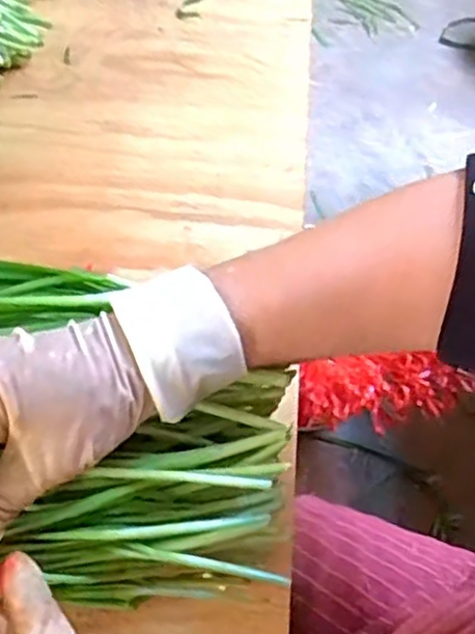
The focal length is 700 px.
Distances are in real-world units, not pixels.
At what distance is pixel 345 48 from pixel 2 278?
139.0cm

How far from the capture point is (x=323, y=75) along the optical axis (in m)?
1.53

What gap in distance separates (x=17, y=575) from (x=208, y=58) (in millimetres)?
490

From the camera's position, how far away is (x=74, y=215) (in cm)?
51.1

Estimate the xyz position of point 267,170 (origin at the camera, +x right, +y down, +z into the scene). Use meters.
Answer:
(0.020, -0.108, 0.557)

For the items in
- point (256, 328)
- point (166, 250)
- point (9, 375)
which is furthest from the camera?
point (166, 250)

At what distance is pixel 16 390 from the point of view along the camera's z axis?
0.24m

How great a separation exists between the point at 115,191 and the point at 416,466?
0.66 meters

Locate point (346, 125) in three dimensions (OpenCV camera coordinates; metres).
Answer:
(0.205, -0.362, 1.447)

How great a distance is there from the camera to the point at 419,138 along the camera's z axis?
1.45m

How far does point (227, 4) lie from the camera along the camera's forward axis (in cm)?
67.6

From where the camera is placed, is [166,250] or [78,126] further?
[78,126]

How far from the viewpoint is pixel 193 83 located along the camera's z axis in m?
0.61

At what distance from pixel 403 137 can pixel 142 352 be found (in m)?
1.29

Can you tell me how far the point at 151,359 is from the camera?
26.3 cm

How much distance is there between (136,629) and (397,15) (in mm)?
1640

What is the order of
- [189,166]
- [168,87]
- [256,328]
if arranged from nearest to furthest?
1. [256,328]
2. [189,166]
3. [168,87]

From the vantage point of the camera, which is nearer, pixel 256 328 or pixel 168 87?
pixel 256 328

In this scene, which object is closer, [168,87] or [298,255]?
[298,255]

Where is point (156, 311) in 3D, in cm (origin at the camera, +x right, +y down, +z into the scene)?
(-3.2, -0.1, 27.4)

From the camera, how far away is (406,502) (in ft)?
3.21

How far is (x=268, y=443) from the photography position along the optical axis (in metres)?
0.31

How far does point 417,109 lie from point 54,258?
118.2 centimetres
